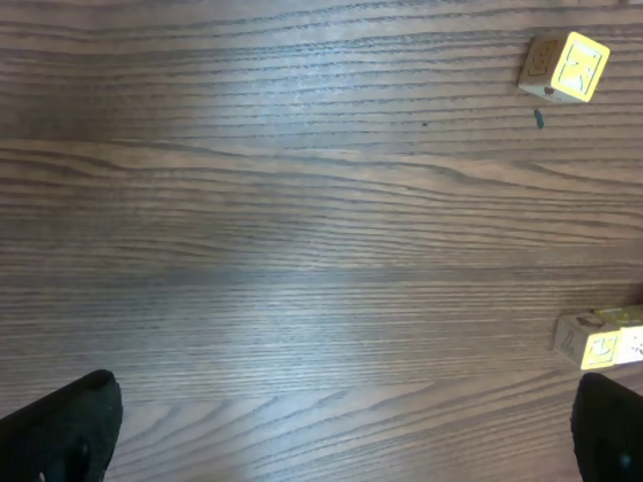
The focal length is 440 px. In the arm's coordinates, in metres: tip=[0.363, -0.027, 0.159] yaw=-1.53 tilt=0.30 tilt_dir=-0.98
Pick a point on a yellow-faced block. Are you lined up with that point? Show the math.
Yellow-faced block: pixel (567, 59)
Where the gripper would land: (265, 215)
Error right in the picture ≈ 0.162 m
Error up in the picture ≈ 0.087 m
Picture right, in the arm's axes = (cos(yaw), sin(yaw)) = (cos(-1.53), sin(-1.53)) = (0.041, -0.999)
Picture up, in the arm's axes = (-sin(yaw), cos(yaw)) = (0.999, 0.041)
Move = error right × picture right + error up × picture up = 0.162 × (0.041, -0.999) + 0.087 × (0.999, 0.041) = (0.094, -0.158) m
New position = tip + move = (0.363, -0.027) + (0.094, -0.158) = (0.457, -0.185) m
Length of the move = √(0.094² + (-0.158)²) = 0.184 m
Lined up (within 0.02 m)? 0.184 ≥ 0.02, so no
